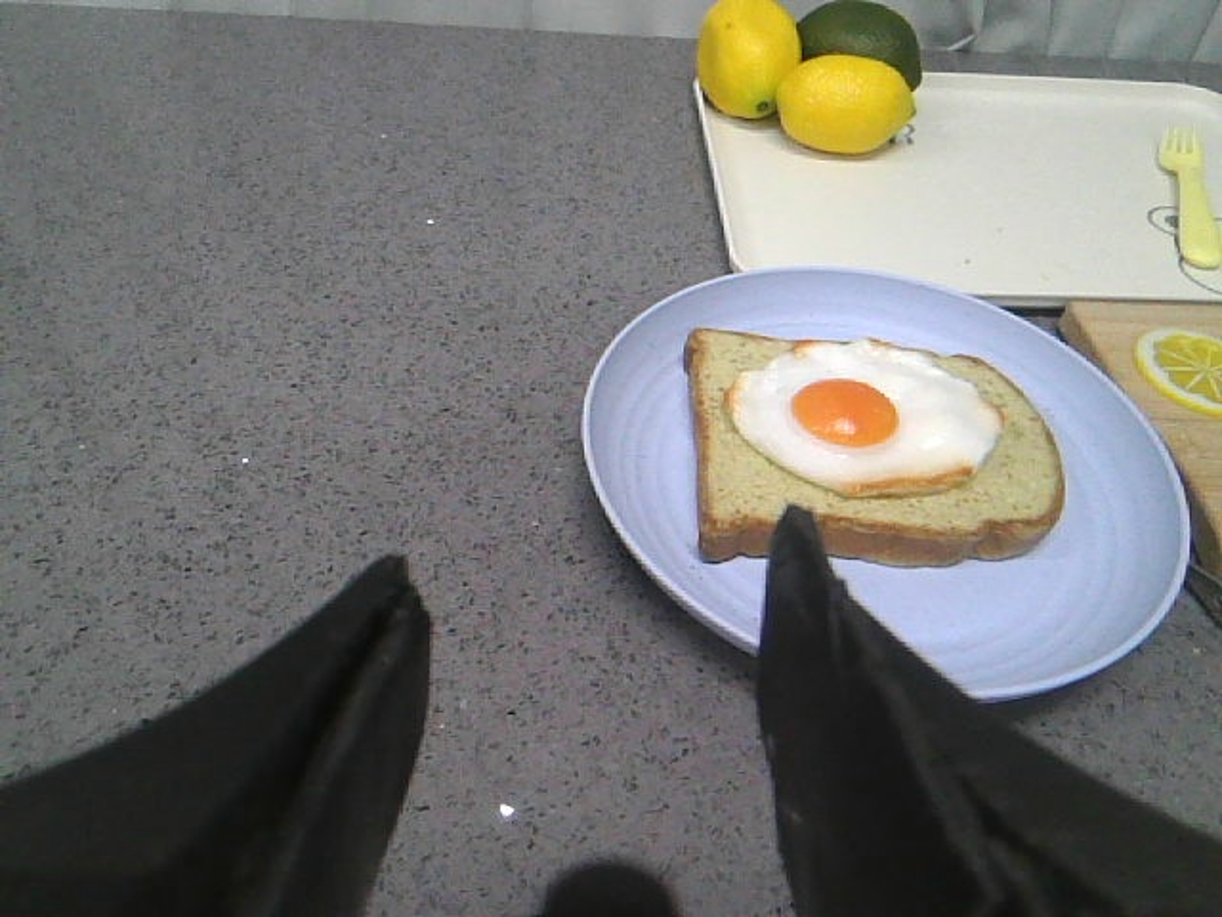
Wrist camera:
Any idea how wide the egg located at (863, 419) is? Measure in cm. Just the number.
10.4
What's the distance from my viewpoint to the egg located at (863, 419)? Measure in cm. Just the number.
35.7
